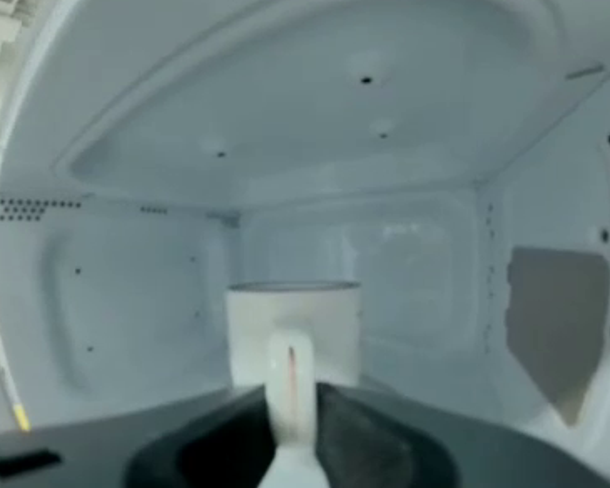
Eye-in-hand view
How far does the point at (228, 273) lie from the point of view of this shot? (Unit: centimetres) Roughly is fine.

32 centimetres

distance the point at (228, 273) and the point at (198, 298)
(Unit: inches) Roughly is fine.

2 inches

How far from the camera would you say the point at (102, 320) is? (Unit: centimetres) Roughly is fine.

16 centimetres

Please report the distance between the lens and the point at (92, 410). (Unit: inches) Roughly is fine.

5 inches

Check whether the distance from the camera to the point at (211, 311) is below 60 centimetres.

yes

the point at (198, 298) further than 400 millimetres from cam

no

